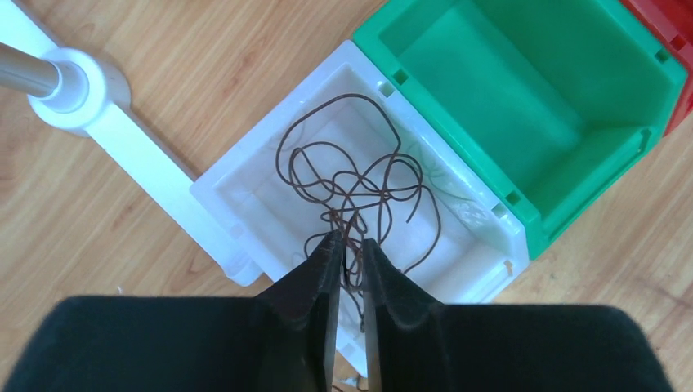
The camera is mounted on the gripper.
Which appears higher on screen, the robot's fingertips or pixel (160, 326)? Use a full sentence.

The robot's fingertips are higher in the camera image.

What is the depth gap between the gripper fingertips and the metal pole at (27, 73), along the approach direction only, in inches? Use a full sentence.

Projected onto the approach axis, the distance from the fingertips to the metal pole at (27, 73) comes to 4 inches.

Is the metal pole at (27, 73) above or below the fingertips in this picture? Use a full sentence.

In the picture, the metal pole at (27, 73) is above the fingertips.

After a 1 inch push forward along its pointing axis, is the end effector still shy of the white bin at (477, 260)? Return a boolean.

true

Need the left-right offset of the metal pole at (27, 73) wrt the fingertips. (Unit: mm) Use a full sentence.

The left-right offset of the metal pole at (27, 73) with respect to the end effector is 193 millimetres left.

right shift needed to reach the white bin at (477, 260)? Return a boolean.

true

